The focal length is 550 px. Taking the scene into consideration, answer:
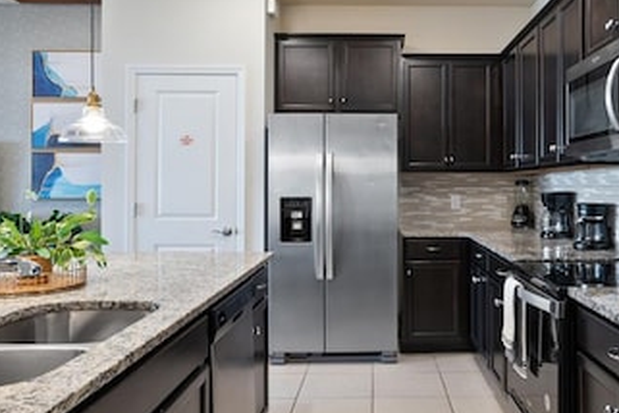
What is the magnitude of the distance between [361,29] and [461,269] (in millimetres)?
2192

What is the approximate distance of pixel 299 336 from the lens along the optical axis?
4.11 m

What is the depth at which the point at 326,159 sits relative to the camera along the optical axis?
398 cm

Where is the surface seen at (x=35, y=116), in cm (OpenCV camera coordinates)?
(-234, -80, 521)

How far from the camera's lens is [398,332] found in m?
4.15

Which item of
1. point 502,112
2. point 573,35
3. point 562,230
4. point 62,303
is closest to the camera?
point 62,303

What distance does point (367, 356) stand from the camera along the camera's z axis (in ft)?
13.5

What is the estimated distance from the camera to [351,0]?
4529 millimetres

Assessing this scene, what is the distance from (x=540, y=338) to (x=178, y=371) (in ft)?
4.31

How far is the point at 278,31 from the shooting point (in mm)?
4629

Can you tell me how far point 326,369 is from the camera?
3.97 meters

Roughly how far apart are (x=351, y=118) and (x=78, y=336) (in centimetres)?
255

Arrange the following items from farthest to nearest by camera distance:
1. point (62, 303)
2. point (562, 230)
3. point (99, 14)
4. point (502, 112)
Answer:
point (99, 14)
point (502, 112)
point (562, 230)
point (62, 303)

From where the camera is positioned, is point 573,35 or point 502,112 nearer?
point 573,35

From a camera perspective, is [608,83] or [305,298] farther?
[305,298]

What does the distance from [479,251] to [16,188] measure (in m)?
4.05

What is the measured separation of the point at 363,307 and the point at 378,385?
2.02 ft

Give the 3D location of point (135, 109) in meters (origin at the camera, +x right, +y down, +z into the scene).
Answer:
(-1.22, -0.72, 4.20)

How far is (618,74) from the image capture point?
192 centimetres

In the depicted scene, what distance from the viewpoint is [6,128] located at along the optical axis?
5268 mm

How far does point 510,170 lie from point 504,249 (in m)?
1.56

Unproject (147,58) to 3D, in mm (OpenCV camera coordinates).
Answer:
(-1142, -1084, 4185)

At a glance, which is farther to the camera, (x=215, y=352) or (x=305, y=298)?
(x=305, y=298)
